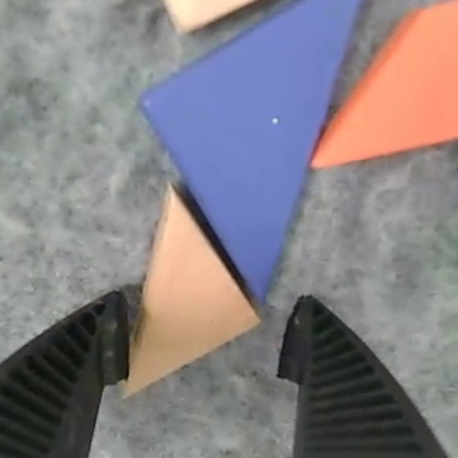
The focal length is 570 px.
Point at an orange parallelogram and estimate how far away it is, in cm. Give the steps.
Pixel: (457, 76)
Endpoints: (425, 8), (452, 138)
Apparent size = sqrt((452 - 425)^2 + (138 - 8)^2) = 133 px
Actual size: about 2.5 cm
Depth = focal length * actual size / apparent size = 570 * 2.5 / 133 = 10.7 cm
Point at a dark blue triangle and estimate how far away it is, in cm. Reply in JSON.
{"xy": [268, 143], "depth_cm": 10.7}
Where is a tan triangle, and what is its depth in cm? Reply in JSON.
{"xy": [184, 297], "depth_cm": 11.5}
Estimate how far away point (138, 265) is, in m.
0.122
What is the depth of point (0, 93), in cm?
10.8
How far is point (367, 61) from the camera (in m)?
0.113
